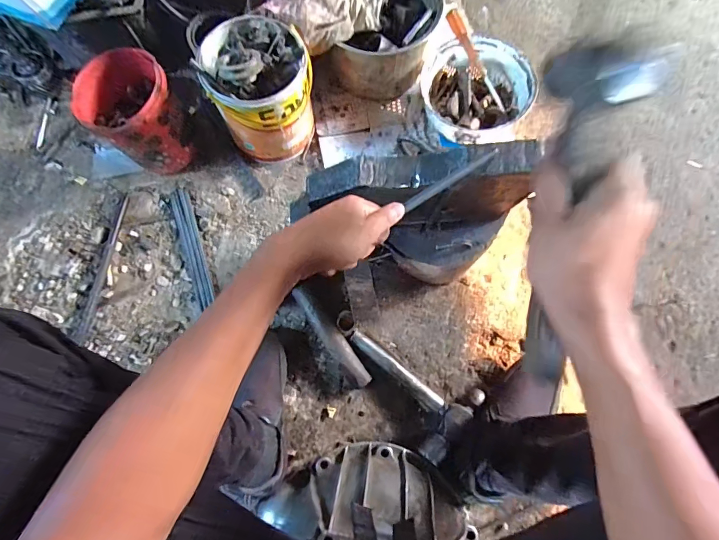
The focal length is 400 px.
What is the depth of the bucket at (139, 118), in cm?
74.2
